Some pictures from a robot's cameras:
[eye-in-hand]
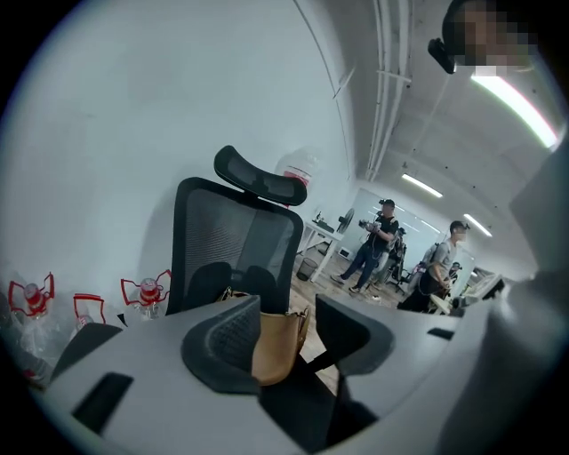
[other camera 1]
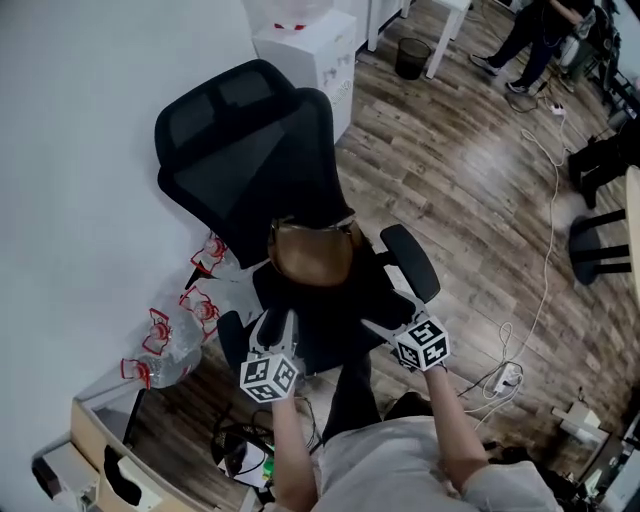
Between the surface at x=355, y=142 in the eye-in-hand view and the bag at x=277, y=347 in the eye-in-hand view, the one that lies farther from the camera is the surface at x=355, y=142 in the eye-in-hand view.
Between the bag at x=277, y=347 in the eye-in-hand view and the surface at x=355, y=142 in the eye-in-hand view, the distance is 3.241 m.
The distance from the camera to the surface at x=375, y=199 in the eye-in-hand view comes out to 3.904 m.
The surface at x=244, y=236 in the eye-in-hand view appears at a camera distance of 0.492 m.
